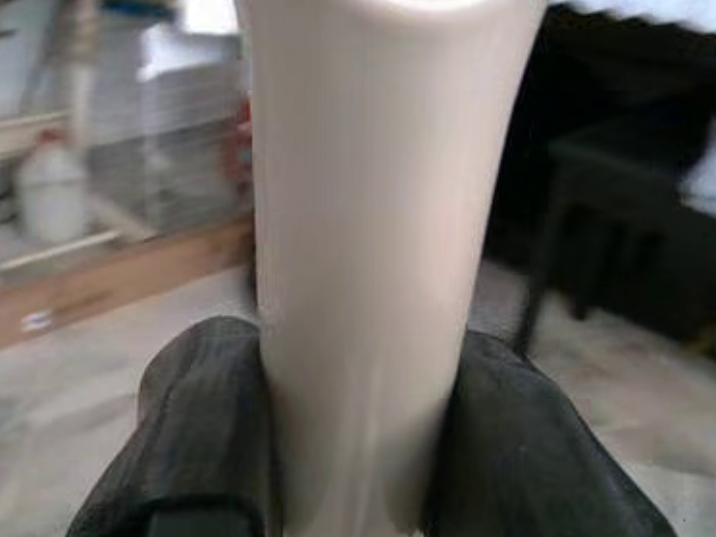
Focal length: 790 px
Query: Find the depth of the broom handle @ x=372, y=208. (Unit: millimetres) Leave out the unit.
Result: 66
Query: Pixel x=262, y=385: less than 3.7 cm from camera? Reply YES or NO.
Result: NO
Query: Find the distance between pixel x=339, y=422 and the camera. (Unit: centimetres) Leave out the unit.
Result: 7.9
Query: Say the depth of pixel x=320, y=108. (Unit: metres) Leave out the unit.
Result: 0.063
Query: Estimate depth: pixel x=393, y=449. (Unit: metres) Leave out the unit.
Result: 0.081
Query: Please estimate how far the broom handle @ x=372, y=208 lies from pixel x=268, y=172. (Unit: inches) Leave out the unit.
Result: 0.4
